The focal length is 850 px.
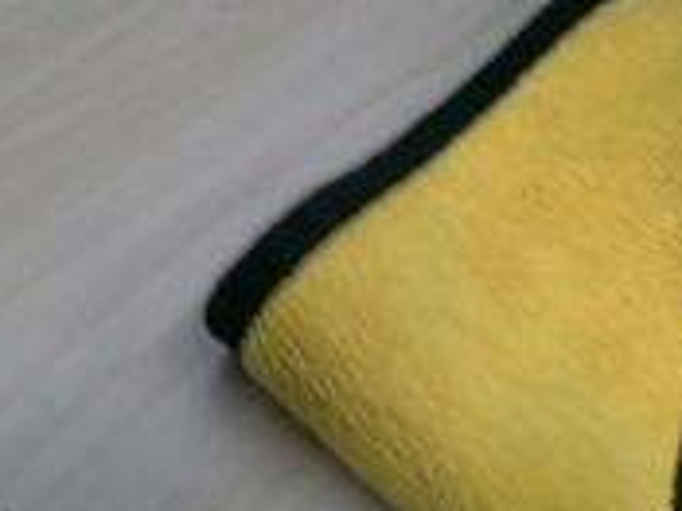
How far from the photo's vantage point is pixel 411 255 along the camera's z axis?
166 mm

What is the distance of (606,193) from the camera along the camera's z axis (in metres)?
0.19

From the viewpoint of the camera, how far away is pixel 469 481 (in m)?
0.14

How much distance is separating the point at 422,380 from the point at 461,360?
0.01 m

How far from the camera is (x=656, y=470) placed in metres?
0.15

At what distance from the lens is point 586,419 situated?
0.503ft

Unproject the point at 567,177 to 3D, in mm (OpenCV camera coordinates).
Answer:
(49, -17, 193)

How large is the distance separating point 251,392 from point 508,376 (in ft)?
0.16

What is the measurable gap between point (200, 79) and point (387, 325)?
92 millimetres

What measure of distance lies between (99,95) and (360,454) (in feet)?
0.37

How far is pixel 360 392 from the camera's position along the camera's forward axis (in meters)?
0.14

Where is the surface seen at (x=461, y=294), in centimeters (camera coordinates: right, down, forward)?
(2.3, 0.8, 16.5)

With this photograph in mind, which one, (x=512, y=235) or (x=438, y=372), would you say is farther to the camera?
(x=512, y=235)

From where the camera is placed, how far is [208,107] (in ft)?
0.68

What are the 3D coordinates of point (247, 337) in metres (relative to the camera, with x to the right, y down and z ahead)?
(-0.017, 0.014, 0.147)

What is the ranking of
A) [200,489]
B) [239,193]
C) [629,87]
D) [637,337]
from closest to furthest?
[200,489] < [637,337] < [239,193] < [629,87]

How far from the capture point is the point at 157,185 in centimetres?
19.0

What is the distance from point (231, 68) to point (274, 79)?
12 mm

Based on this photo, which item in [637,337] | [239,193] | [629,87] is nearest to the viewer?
[637,337]

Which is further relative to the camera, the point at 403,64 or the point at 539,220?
the point at 403,64

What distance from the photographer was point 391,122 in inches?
8.19

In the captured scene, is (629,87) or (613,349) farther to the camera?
(629,87)
